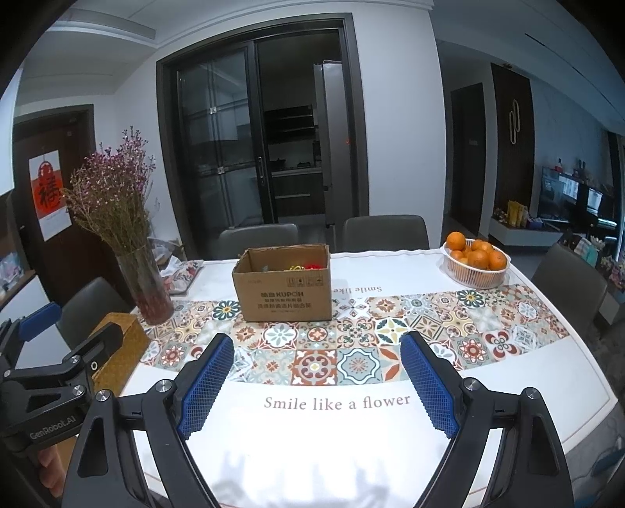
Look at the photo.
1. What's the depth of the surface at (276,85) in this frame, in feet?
9.4 feet
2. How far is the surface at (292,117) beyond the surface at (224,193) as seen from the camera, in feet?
4.4 feet
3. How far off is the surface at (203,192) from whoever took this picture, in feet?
5.8 feet
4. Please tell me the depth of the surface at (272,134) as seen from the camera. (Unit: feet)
11.1 feet
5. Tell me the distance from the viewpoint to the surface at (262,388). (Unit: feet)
1.4 feet
